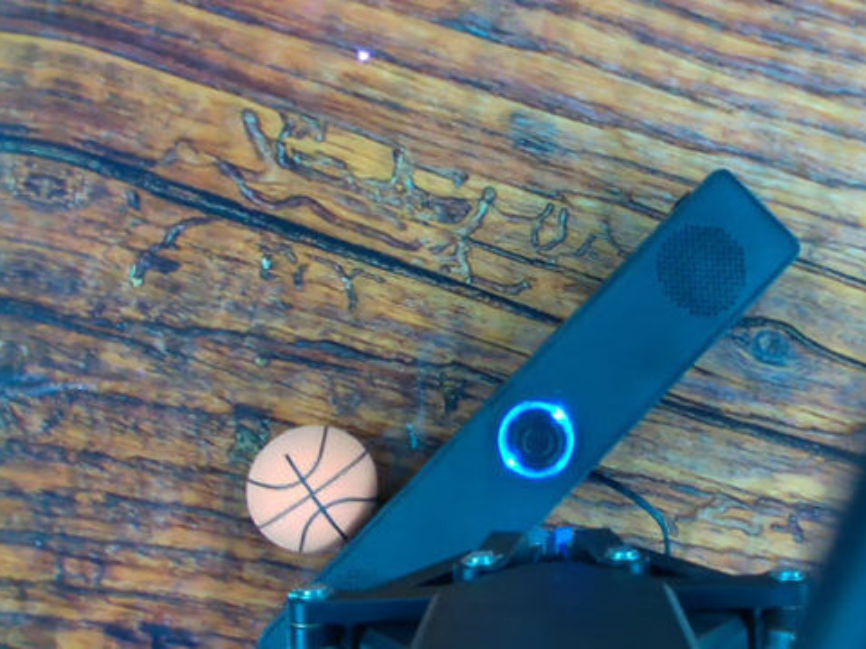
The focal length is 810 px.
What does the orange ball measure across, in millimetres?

59

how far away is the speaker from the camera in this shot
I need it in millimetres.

393

